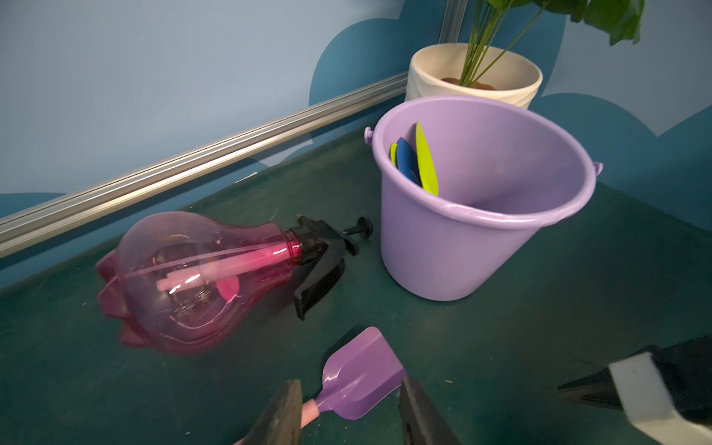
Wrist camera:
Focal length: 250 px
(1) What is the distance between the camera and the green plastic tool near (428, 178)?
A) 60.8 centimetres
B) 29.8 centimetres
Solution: B
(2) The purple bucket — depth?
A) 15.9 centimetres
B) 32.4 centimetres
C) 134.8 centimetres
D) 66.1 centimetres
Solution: B
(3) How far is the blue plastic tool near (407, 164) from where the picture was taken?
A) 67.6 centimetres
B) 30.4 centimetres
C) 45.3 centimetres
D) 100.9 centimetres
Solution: B
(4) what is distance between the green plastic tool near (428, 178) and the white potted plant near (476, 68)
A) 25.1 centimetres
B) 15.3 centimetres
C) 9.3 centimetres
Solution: A
